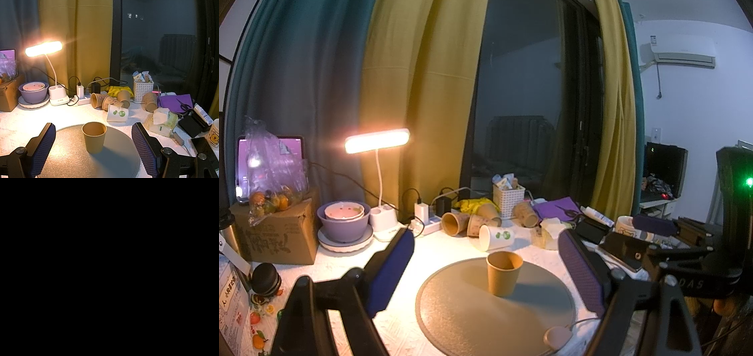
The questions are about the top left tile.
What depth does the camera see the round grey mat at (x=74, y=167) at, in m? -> 0.30 m
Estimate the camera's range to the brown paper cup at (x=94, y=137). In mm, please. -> 325 mm
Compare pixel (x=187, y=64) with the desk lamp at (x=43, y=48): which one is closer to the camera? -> The desk lamp at (x=43, y=48)
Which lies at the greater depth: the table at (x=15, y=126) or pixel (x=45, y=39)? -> Pixel (x=45, y=39)
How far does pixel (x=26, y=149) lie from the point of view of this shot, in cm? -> 7 cm
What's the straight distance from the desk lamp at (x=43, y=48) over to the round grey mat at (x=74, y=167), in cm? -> 45 cm
